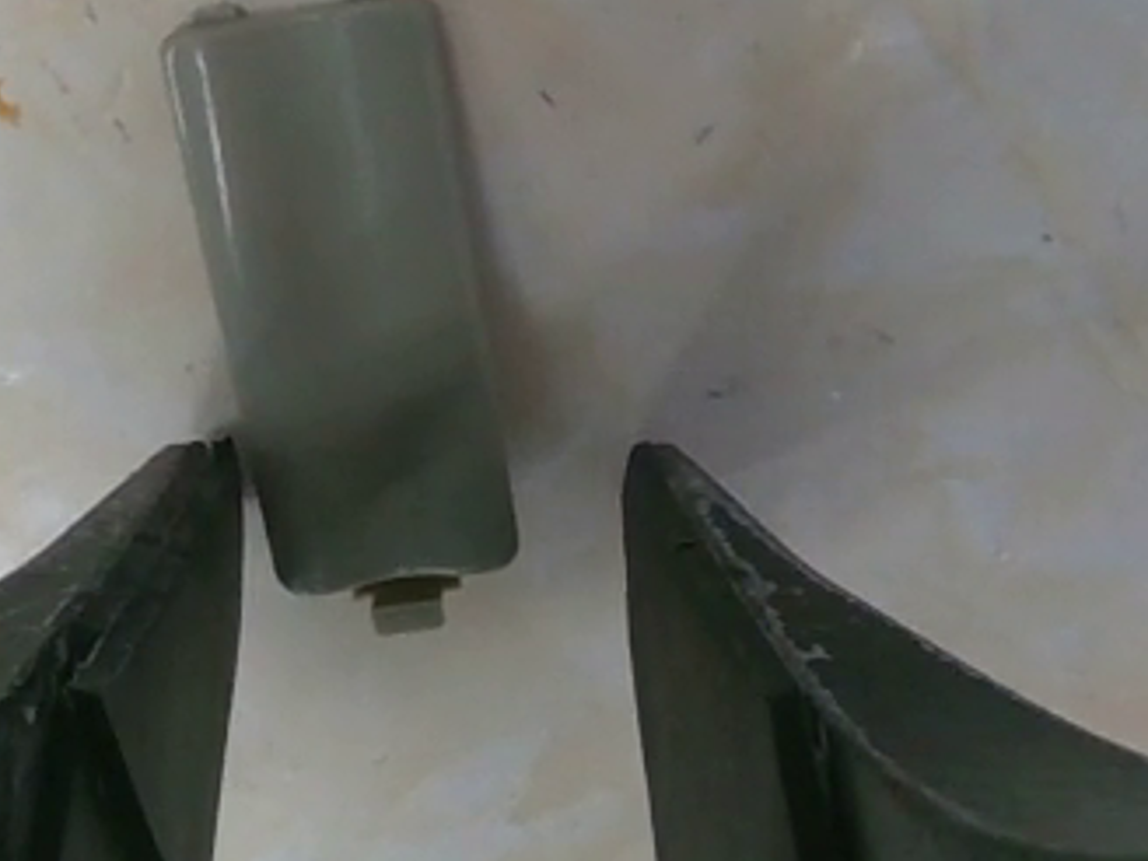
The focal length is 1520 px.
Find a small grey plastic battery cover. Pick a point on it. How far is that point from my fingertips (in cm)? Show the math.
Where the fingertips would meet: pixel (422, 475), depth ≈ 14.9 cm
Small grey plastic battery cover: pixel (313, 89), depth ≈ 12.9 cm
Ahead = object depth − fingertip depth = 12.9 − 14.9 = -2.0 cm
Right of the fingertips ≈ -0.9 cm
Down from the fingertips ≈ -3.5 cm
Total distance = √(ahead² + right² + down²) = √((-2.0)² + (-0.9)² + (-3.5)²) = 4.1 cm
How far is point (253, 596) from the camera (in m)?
0.160
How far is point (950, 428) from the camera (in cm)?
14.8
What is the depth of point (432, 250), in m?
0.135
